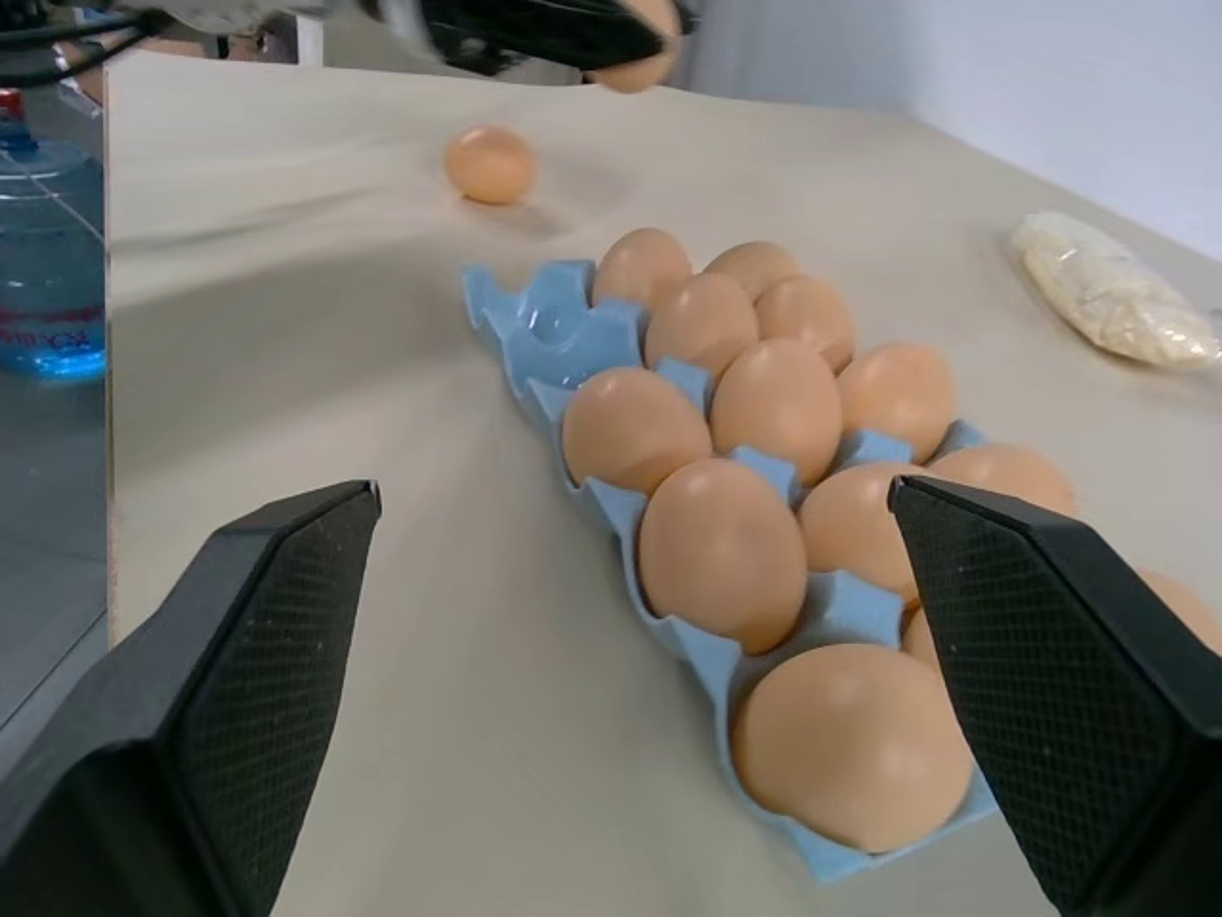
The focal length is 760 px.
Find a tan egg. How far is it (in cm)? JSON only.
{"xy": [718, 549], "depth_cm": 19.0}
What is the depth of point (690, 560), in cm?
18.9
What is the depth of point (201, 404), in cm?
24.8
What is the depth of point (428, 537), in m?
0.22
